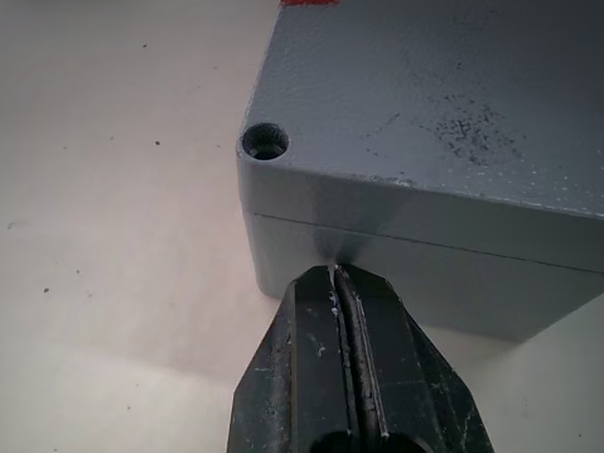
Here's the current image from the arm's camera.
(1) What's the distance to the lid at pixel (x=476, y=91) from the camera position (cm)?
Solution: 8.6 cm.
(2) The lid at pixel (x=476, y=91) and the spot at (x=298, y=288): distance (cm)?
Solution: 4.5 cm.
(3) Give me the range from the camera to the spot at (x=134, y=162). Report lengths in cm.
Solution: 15.0 cm.
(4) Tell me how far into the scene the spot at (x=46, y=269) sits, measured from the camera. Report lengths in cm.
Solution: 13.2 cm.
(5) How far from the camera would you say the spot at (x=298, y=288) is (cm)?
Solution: 8.6 cm.
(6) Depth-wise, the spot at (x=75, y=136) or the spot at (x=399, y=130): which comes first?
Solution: The spot at (x=399, y=130).
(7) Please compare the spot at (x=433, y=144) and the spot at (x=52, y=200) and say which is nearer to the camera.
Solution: The spot at (x=433, y=144).
